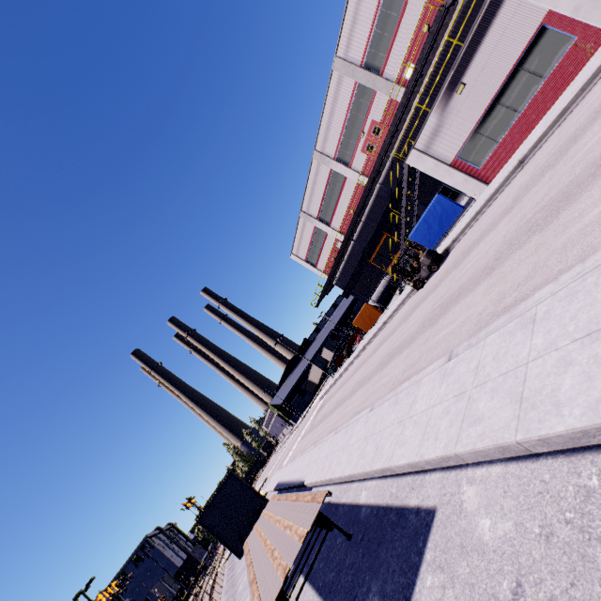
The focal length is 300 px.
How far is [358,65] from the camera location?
79.3 feet

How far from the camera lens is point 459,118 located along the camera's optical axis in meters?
16.3

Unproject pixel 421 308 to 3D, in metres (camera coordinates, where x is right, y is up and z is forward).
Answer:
(6.26, -0.41, 15.58)

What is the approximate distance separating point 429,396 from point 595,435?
4.09 m

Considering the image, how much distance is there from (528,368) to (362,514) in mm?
5989

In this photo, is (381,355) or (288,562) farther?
(381,355)

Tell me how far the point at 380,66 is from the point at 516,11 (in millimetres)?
12594

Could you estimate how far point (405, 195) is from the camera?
68.9 feet

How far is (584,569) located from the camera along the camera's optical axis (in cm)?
268

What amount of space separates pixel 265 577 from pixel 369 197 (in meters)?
31.0

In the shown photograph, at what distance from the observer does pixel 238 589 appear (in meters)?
17.1

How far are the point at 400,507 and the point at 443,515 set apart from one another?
1.61m

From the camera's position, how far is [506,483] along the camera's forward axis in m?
4.05

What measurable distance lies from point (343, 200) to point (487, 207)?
2014 centimetres

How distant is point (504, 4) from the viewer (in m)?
12.9

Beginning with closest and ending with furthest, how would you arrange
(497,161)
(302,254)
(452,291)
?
(452,291)
(497,161)
(302,254)

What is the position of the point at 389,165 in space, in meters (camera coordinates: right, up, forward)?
(8.31, 12.62, 28.14)

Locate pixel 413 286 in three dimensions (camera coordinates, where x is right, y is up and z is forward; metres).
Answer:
(7.28, 0.88, 19.34)

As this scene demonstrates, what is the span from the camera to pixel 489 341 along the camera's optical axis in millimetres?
5801

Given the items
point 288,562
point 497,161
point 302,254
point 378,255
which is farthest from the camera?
point 302,254

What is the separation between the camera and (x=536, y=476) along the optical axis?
368 centimetres

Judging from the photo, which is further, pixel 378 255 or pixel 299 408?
pixel 299 408

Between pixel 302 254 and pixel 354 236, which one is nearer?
pixel 354 236
